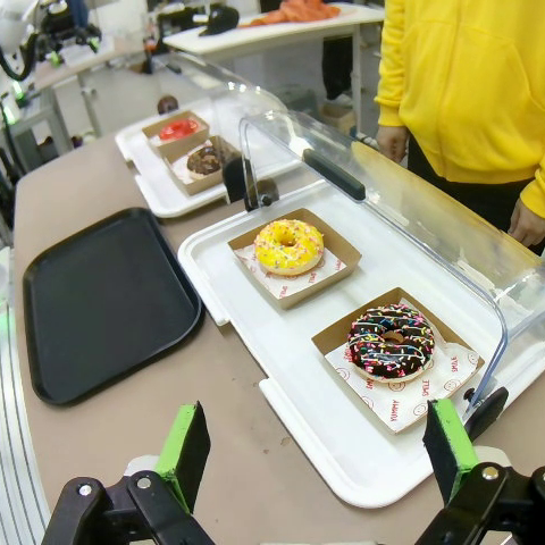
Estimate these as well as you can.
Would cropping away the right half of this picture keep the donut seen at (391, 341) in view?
no
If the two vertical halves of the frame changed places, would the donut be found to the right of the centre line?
no
